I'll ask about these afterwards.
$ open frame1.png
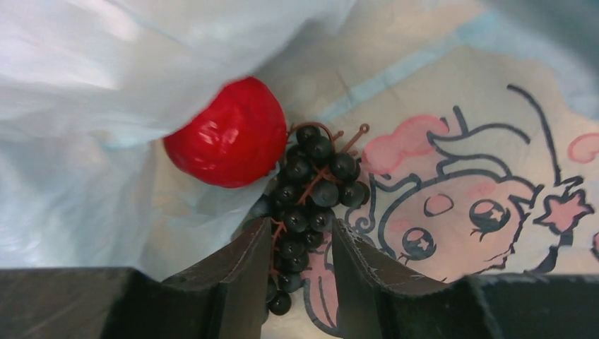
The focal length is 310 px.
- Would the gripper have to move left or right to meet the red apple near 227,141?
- Left
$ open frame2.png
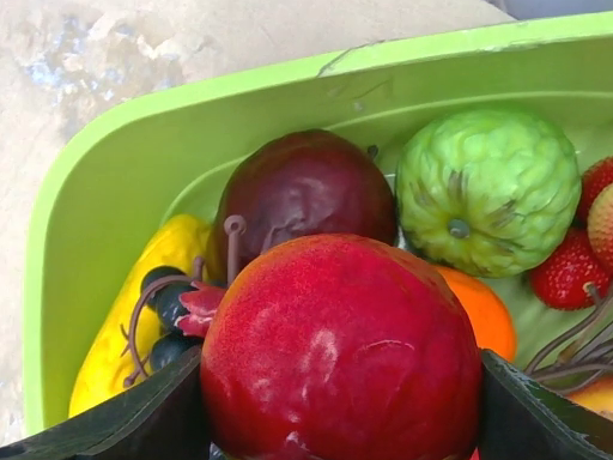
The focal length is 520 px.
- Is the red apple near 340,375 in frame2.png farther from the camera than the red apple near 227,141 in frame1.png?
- No
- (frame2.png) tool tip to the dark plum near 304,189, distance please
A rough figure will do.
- 0.08 meters
